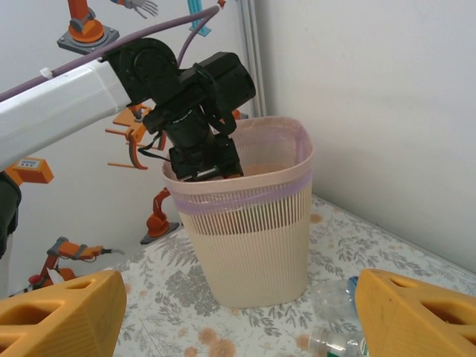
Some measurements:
Which way should you move, and how far in each direction, so you point directly at the cut-off bottle at <336, 343>? (Unit: m) No need to be exact. To center the cut-off bottle at <336, 343> on the tool axis, the gripper moves 0.15 m right and 0.35 m down.
Is the bin at <253, 245> within a radius of 0.7 m around the gripper fingertips? yes
how far is the cut-off bottle at <336, 343> in front of gripper along the direction its pointing
(Unit: m) No need to be exact. Looking down the gripper's axis, the fingertips are behind the cut-off bottle at <336, 343> by 0.21 m.
